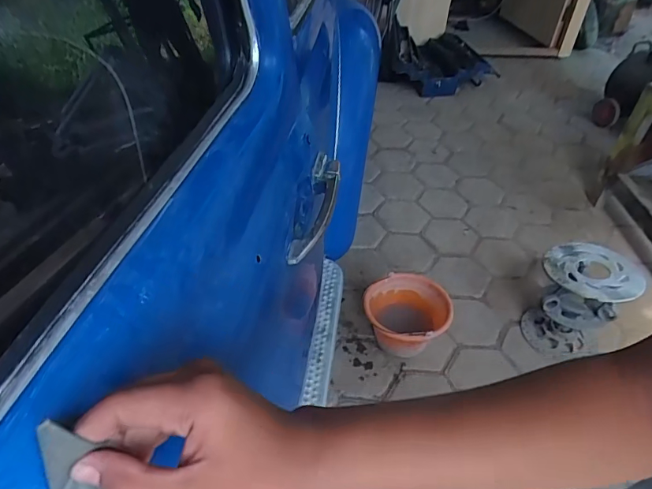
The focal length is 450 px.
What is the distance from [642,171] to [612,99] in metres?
0.759

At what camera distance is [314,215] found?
0.513 metres

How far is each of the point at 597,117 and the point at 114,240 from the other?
2.754 metres

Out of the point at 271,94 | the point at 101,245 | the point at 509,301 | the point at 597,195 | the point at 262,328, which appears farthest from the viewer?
the point at 597,195

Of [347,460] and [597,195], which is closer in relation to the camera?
[347,460]

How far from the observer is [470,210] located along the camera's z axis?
6.026 feet

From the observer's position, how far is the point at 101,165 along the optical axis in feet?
6.273

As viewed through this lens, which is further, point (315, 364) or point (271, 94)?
point (315, 364)

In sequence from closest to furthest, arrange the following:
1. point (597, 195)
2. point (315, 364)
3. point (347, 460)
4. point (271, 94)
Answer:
1. point (347, 460)
2. point (271, 94)
3. point (315, 364)
4. point (597, 195)

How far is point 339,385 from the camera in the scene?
1238mm

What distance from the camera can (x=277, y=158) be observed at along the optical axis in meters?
0.491

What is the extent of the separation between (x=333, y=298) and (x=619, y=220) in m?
1.274

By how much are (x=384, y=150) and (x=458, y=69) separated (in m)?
0.954

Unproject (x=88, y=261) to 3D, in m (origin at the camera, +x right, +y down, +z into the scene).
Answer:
(-0.152, 0.011, 0.278)

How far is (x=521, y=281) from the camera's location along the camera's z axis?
1555 mm

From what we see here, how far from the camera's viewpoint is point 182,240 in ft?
1.050

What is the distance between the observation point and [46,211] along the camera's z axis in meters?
1.587

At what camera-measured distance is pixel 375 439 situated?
0.869ft

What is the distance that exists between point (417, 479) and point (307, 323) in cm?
93.7

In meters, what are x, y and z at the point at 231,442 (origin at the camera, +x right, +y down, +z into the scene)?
(-0.046, 0.097, 0.216)

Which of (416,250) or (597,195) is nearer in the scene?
(416,250)

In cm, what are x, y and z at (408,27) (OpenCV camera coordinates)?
(48.4, -127.4, 264.9)

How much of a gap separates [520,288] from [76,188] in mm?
1646
